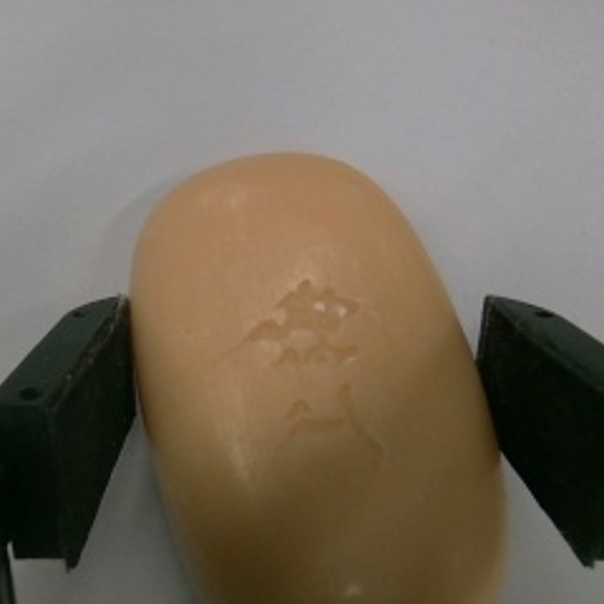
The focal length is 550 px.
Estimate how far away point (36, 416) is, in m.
0.063
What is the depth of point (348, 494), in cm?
7.3
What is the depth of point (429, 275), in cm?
8.7
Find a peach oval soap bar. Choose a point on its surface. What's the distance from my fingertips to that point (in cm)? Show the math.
Where the fingertips would meet: pixel (293, 338), depth ≈ 11.4 cm
Peach oval soap bar: pixel (310, 396), depth ≈ 7.6 cm
Ahead = object depth - fingertip depth = 7.6 - 11.4 = -3.8 cm
Right of the fingertips ≈ -0.1 cm
Down from the fingertips ≈ 0.6 cm
Distance = √(ahead² + right² + down²) = √((-3.8)² + (-0.1)² + 0.6²) = 3.8 cm
